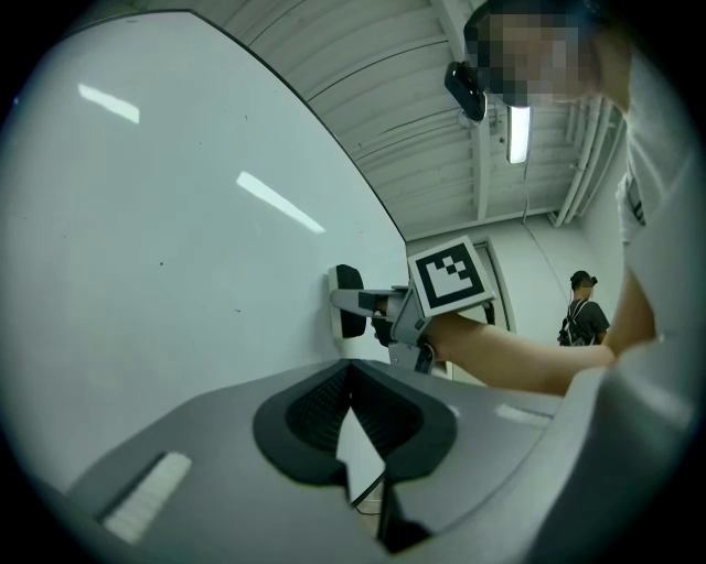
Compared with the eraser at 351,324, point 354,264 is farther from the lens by 0.096m.
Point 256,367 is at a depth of 0.141m.
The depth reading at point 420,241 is 2.098m.
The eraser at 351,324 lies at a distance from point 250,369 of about 0.143m.
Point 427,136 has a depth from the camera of 1.087m.
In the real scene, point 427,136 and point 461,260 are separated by 1.639m, point to point.
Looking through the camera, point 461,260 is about 0.138m away.
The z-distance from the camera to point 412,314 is 0.156m.
